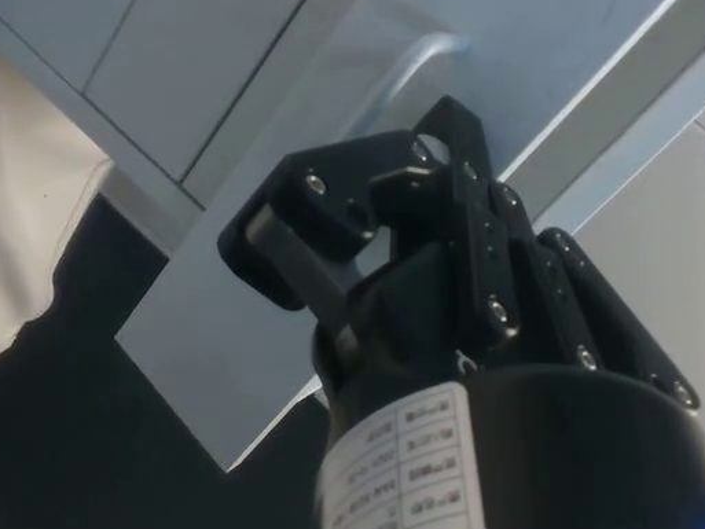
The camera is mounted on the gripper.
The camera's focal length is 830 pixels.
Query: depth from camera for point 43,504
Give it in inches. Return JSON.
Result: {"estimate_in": 42.2}
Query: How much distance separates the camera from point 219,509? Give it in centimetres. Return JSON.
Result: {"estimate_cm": 113.6}
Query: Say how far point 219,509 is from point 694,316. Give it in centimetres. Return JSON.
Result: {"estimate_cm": 71.4}
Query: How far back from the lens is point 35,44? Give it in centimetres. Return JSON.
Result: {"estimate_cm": 47.0}
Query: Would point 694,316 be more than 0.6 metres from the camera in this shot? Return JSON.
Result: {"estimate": true}
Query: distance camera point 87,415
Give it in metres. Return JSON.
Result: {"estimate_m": 1.136}
